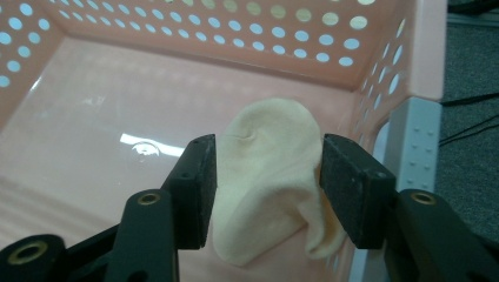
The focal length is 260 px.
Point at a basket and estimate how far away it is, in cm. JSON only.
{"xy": [132, 75], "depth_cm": 21.7}
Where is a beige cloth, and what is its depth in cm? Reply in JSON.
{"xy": [271, 201], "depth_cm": 11.9}
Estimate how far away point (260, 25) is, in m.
0.166
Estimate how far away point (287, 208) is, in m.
0.128
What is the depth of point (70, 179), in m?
0.192
